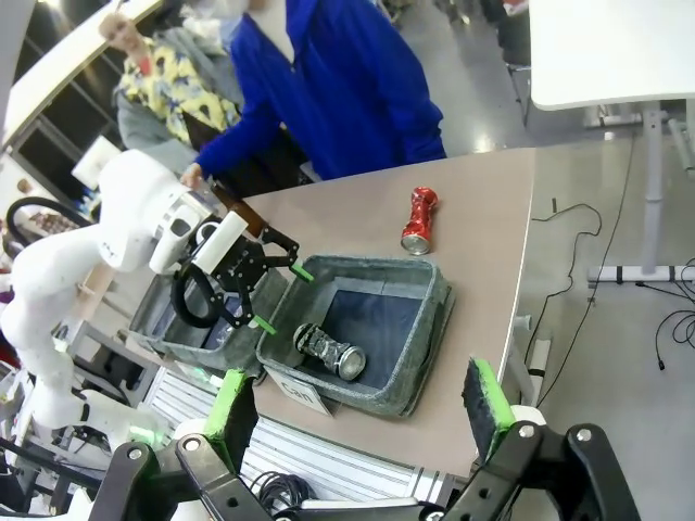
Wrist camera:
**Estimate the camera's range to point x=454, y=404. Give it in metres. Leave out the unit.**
0.507

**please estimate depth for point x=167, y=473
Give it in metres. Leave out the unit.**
0.087

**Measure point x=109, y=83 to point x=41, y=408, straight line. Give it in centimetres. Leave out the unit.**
590.0

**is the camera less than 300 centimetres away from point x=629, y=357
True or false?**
True.

